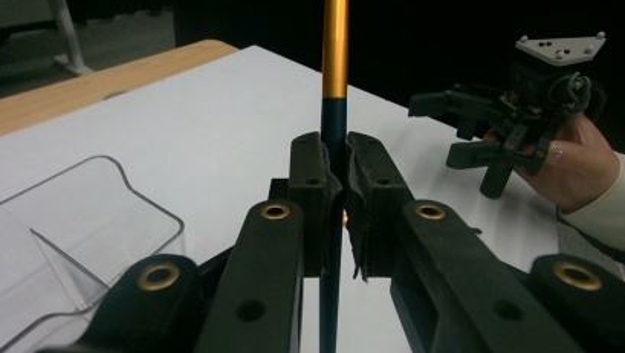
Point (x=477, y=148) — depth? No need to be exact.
That's 27 centimeters.
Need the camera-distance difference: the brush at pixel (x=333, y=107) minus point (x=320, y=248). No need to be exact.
Just about 2 centimeters.
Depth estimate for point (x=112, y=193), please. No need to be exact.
That's 18 centimeters.
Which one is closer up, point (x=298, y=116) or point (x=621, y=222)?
The closer one is point (x=621, y=222).
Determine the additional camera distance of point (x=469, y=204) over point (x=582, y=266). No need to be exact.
Roughly 30 centimeters.
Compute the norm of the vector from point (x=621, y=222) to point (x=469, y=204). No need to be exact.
About 13 centimeters.
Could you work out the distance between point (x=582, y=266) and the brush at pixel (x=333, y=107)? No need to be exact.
Best guess: 7 centimeters.
